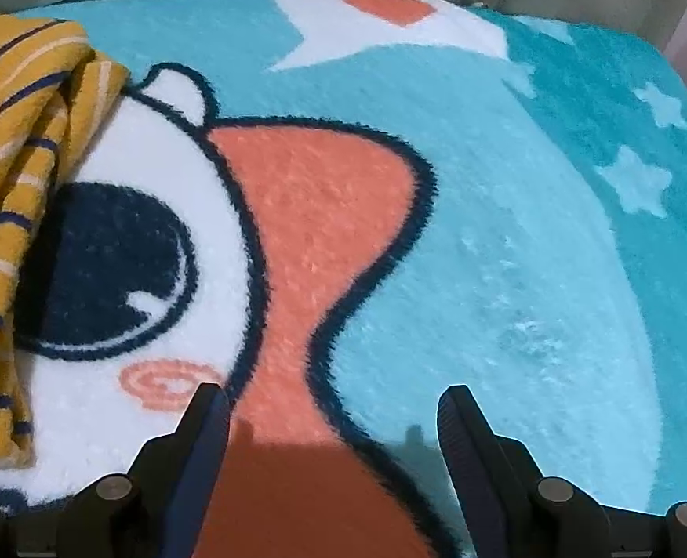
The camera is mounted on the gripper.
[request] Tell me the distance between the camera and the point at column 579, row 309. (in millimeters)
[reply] 212 millimeters
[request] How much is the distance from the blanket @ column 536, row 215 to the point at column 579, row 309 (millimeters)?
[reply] 53 millimeters
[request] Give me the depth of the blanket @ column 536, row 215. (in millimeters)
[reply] 232 millimeters
